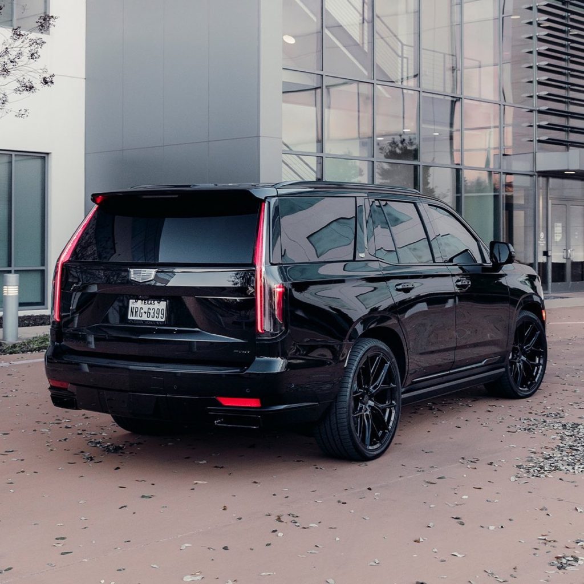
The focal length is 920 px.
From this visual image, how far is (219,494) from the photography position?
17.4 ft

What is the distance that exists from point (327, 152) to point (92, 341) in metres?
12.3

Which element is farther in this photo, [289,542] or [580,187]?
[580,187]

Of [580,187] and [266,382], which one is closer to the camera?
[266,382]

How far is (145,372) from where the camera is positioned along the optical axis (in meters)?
5.39

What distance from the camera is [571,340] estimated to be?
13.5m

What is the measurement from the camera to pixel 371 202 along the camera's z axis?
6508mm

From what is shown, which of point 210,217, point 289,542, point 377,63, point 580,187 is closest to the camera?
point 289,542

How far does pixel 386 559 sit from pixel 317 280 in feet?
6.21

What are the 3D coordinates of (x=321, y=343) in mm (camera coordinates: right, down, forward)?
(177, 310, 5555)

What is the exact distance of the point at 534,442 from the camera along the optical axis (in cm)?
659

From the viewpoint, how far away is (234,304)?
530 cm

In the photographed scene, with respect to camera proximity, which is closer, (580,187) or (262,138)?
(262,138)

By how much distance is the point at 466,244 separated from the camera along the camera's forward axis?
7535 millimetres

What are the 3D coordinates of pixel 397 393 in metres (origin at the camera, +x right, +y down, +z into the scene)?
(0.71, 0.69, 6.27)

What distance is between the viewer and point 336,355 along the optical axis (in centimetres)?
566

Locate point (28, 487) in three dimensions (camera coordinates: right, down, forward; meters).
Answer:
(-1.56, 1.16, 5.46)

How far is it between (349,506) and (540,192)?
67.6 feet

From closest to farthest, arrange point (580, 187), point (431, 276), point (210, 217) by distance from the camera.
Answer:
point (210, 217) < point (431, 276) < point (580, 187)

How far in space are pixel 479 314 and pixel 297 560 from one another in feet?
11.9

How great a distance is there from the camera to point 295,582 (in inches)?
155

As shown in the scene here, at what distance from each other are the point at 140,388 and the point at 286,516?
1.20 metres

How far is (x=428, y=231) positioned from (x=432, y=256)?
0.69 feet
